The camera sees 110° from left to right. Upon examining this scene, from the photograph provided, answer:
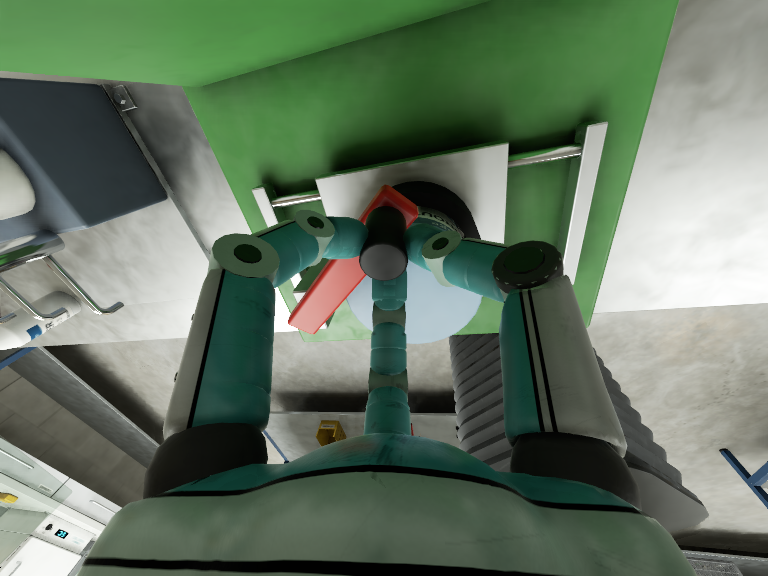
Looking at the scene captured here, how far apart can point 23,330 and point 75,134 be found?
513 millimetres

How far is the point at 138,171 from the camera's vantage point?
0.41 m

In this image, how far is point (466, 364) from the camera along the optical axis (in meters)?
0.92

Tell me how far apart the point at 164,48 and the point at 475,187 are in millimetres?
238

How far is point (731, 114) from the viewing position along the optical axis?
31.7cm

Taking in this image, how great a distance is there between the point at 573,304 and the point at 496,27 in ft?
0.85

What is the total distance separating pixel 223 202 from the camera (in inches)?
18.22

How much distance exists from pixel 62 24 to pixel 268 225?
0.666 ft

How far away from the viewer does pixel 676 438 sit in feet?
6.61

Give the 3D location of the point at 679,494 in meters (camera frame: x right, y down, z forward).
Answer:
(0.525, 0.367, 0.482)

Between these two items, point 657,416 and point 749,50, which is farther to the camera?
point 657,416

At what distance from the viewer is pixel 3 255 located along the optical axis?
0.31m

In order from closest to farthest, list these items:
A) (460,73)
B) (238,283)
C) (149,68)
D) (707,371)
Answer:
(238,283) < (149,68) < (460,73) < (707,371)

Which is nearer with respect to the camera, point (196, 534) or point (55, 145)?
point (196, 534)

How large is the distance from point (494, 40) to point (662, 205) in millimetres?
350

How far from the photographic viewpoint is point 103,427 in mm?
2687

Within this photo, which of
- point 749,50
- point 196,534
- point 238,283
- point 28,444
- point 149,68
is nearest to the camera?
point 196,534

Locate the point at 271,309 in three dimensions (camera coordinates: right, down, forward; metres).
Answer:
(-0.030, 0.006, 0.072)

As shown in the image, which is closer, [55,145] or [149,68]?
[149,68]

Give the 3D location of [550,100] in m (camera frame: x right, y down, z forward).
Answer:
(0.144, -0.162, 0.234)

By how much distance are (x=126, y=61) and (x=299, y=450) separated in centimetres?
280.2

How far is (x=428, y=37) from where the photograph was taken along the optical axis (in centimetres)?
22.2

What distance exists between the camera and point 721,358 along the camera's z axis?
157.3 centimetres
